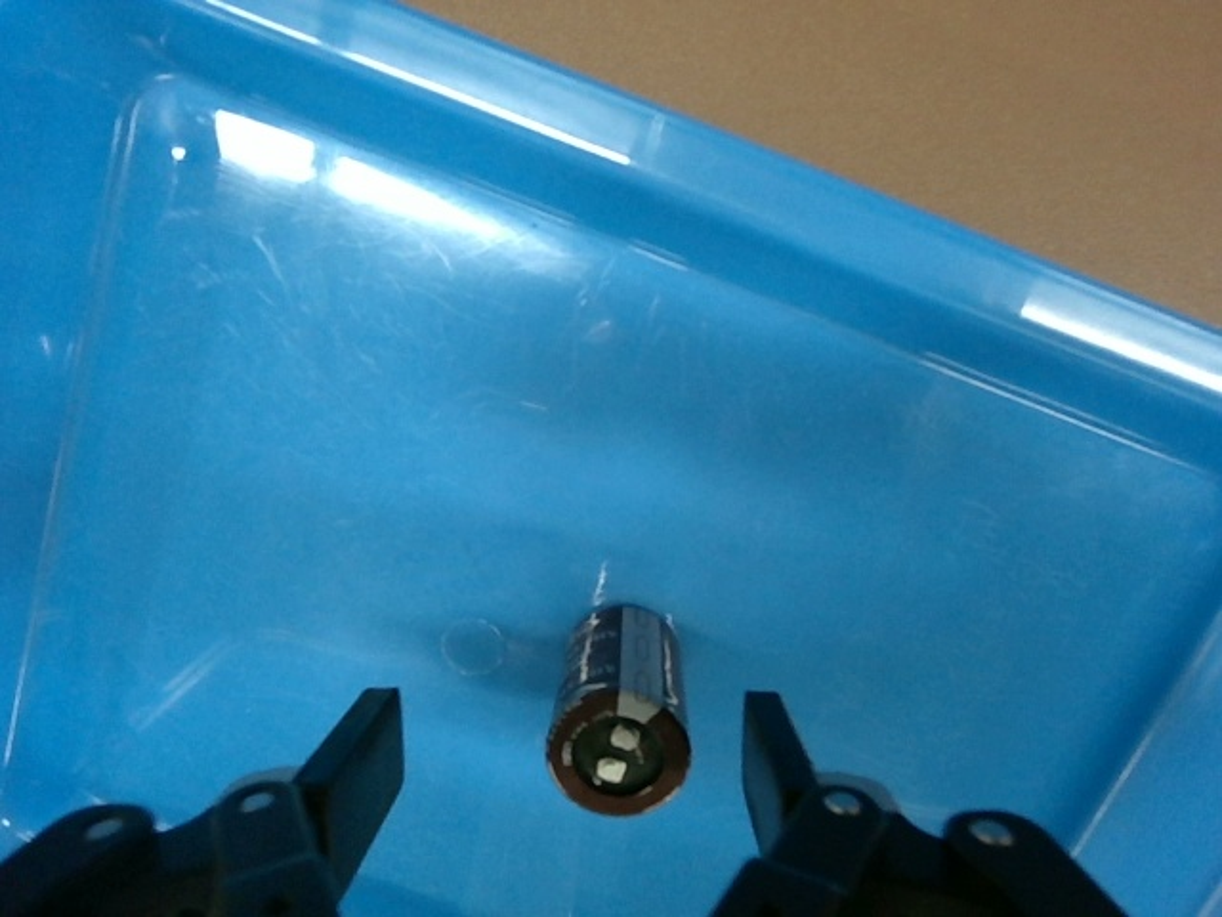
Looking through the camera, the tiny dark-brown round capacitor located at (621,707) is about 150 mm away.
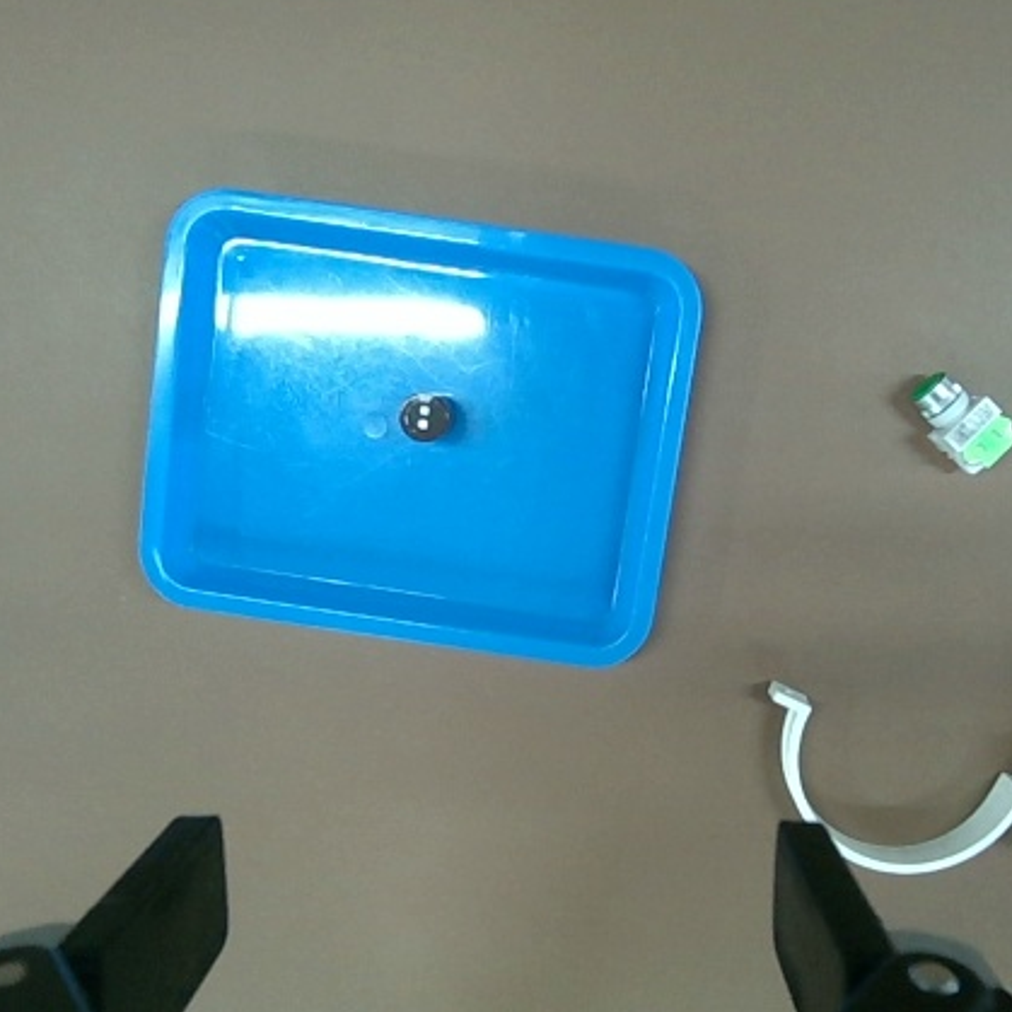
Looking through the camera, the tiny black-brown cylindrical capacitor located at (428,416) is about 566 mm away.
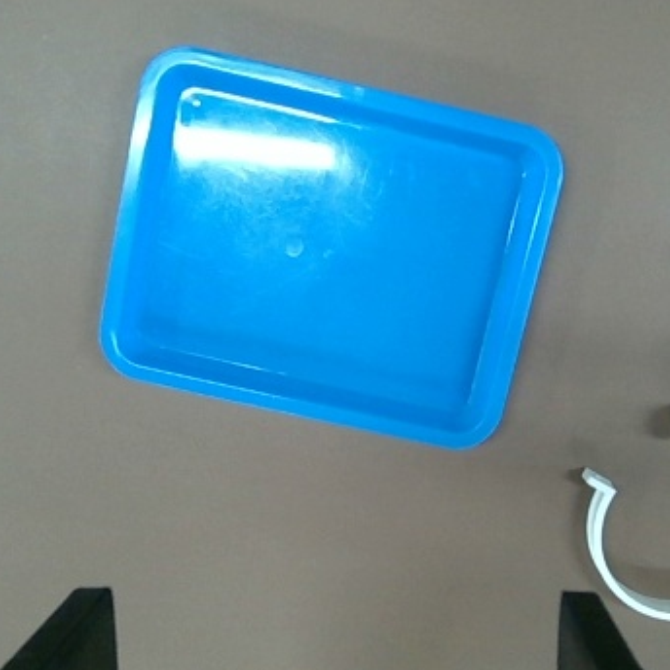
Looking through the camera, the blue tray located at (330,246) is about 623 mm away.
